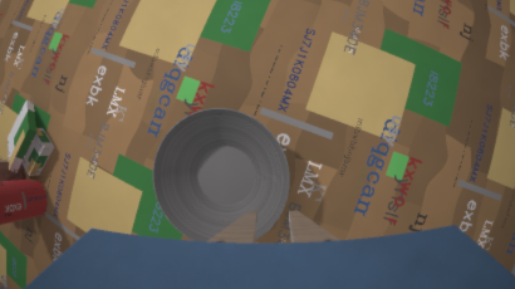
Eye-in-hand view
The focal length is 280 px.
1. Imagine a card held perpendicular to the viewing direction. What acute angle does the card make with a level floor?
6 deg
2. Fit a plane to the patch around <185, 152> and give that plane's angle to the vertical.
44 deg
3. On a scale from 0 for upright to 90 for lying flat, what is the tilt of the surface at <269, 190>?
44 deg
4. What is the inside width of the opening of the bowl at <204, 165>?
5.0 in
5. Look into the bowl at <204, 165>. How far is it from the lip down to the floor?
1.4 in
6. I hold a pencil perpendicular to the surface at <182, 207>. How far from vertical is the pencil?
47 deg
